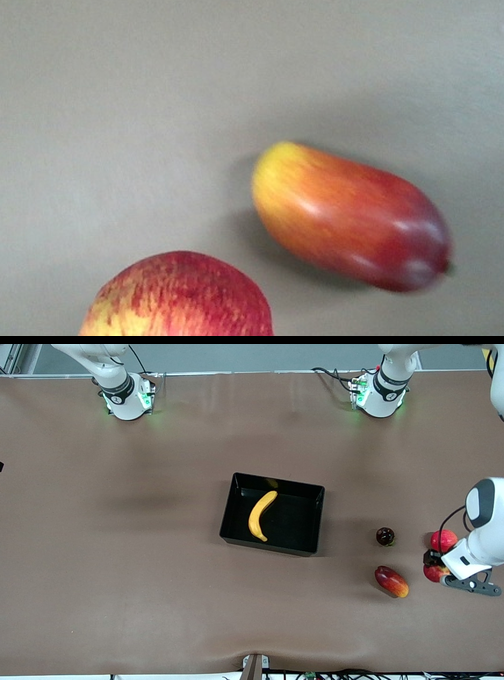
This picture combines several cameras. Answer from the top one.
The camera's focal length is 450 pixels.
Q: How much jaw opening does the oblong red-yellow mango at [350, 216] require? (in cm) Reply in plain English.
A: The breadth of the oblong red-yellow mango at [350, 216] is about 6.0 cm.
Q: How long is the oblong red-yellow mango at [350, 216] physically? (in cm) Reply in plain English.
A: The actual length of the oblong red-yellow mango at [350, 216] is close to 11.6 cm.
Q: Estimate the distance from the camera to the oblong red-yellow mango at [350, 216]. (in cm) Reply in plain English.
A: Seen from the camera, the oblong red-yellow mango at [350, 216] lies at a depth of 23.6 cm.
